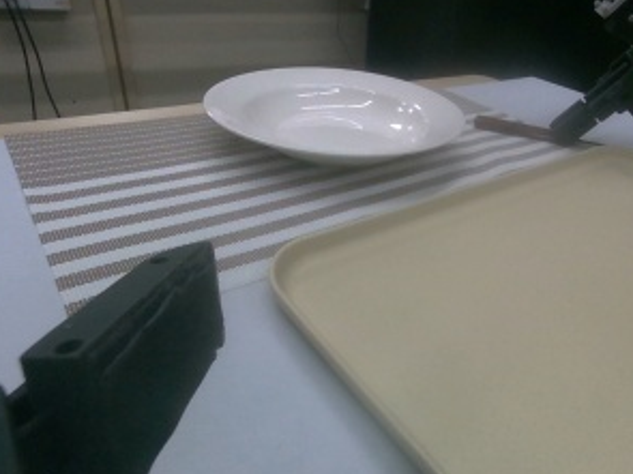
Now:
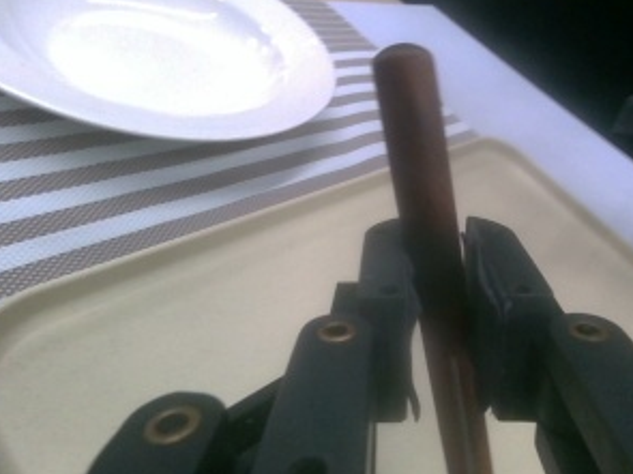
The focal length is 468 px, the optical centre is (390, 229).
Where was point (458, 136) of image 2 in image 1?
[578, 152]
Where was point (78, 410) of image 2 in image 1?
[341, 304]
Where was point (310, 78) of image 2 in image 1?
[446, 121]
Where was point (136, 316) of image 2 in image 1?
[362, 259]
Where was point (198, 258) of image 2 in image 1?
[394, 230]
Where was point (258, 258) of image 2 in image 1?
[435, 229]
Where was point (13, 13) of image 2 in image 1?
[255, 122]
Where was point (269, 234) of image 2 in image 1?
[439, 216]
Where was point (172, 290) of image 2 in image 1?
[382, 247]
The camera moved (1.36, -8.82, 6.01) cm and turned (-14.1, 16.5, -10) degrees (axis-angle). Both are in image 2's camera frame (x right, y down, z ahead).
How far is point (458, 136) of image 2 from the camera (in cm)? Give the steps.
Match in image 1: (578, 152)
Lens distortion: small
Without the rotation = (578, 152) rotated by (14.1, -16.5, 10) degrees = (461, 60)
Shift in y = 60 − 136 = -76 px
Pixels from centre = 60 − 229 = -169 px
Depth = (focal length × move down − pixels from centre × move ahead) ÷ shift = (468 × (-8.82) − (-169) × 6.01) ÷ (-76) = (-4127.76 − (-1015.69)) ÷ (-76) = -3112.07 ÷ (-76) = 40.9 cm
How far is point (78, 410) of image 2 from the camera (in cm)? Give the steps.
Match in image 1: (341, 304)
Lens distortion: small
Without the rotation = (341, 304) rotated by (14.1, -16.5, 10) degrees = (194, 166)
Shift in y = 166 − 410 = -244 px
Pixels from centre = 166 − 229 = -63 px
Depth = (focal length × move down − pixels from centre × move ahead) ÷ shift = (468 × (-8.82) − (-63) × 6.01) ÷ (-244) = (-4127.76 − (-378.63)) ÷ (-244) = -3749.13 ÷ (-244) = 15.4 cm
